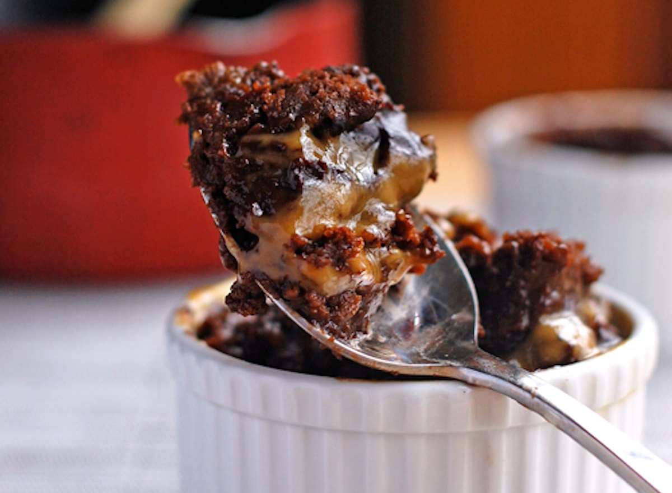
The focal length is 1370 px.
How big is the chocolate cake at [509, 307] along its longest side in millimetres?
74 mm
